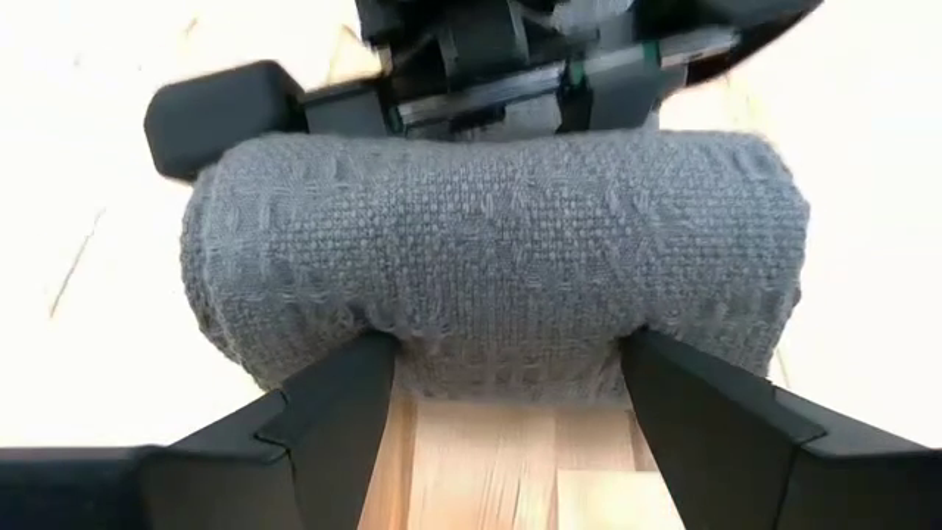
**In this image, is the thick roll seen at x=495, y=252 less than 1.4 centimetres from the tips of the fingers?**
No.

